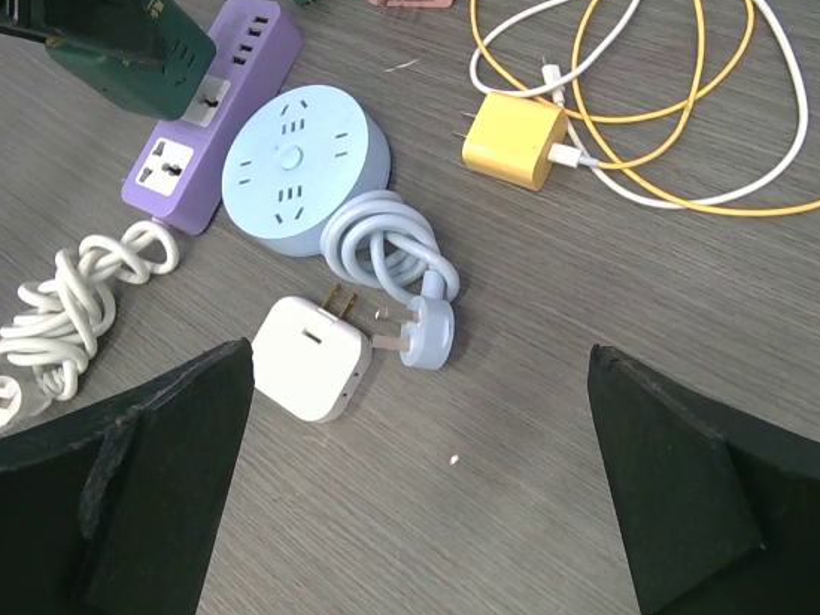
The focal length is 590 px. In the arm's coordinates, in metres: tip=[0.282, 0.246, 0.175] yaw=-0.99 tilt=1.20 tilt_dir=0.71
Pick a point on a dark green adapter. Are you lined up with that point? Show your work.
Dark green adapter: pixel (151, 90)
Spot straight below the gripper: (524, 414)
Offset right in the image ≈ -0.182 m
Offset up in the image ≈ 0.171 m
Image right, in the arm's axes = (cos(yaw), sin(yaw)) = (cos(-0.99), sin(-0.99)) = (0.549, -0.836)
Image up, in the arm's axes = (-sin(yaw), cos(yaw)) = (0.836, 0.549)
Move = offset right · image right + offset up · image up = -0.182 · (0.549, -0.836) + 0.171 · (0.836, 0.549) = (0.043, 0.246) m
Target = tip + move = (0.282, 0.246) + (0.043, 0.246) = (0.325, 0.492) m
Length of the move = √(0.043² + 0.246²) = 0.250 m
Lined up (within 0.02 m)? 0.250 ≥ 0.02, so no
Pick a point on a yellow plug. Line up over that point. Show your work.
Yellow plug: pixel (512, 135)
Spot straight below the gripper: (524, 414)
Offset right in the image ≈ 0.005 m, after correcting for the viewing angle (in raw pixels, the point is left of the landing spot)
Offset up in the image ≈ 0.138 m
Image right, in the arm's axes = (cos(yaw), sin(yaw)) = (cos(-0.99), sin(-0.99)) = (0.549, -0.836)
Image up, in the arm's axes = (-sin(yaw), cos(yaw)) = (0.836, 0.549)
Move = offset right · image right + offset up · image up = 0.005 · (0.549, -0.836) + 0.138 · (0.836, 0.549) = (0.118, 0.072) m
Target = tip + move = (0.282, 0.246) + (0.118, 0.072) = (0.400, 0.318) m
Length of the move = √(0.118² + 0.072²) = 0.138 m
Lined up before moving (within 0.02 m)? 0.138 ≥ 0.02, so no
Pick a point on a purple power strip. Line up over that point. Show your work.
Purple power strip: pixel (175, 182)
Spot straight below the gripper: (524, 414)
Offset right in the image ≈ -0.202 m
Offset up in the image ≈ 0.141 m
Image right, in the arm's axes = (cos(yaw), sin(yaw)) = (cos(-0.99), sin(-0.99)) = (0.549, -0.836)
Image up, in the arm's axes = (-sin(yaw), cos(yaw)) = (0.836, 0.549)
Move = offset right · image right + offset up · image up = -0.202 · (0.549, -0.836) + 0.141 · (0.836, 0.549) = (0.007, 0.246) m
Target = tip + move = (0.282, 0.246) + (0.007, 0.246) = (0.289, 0.492) m
Length of the move = √(0.007² + 0.246²) = 0.246 m
Lined up before moving (within 0.02 m)? 0.246 ≥ 0.02, so no
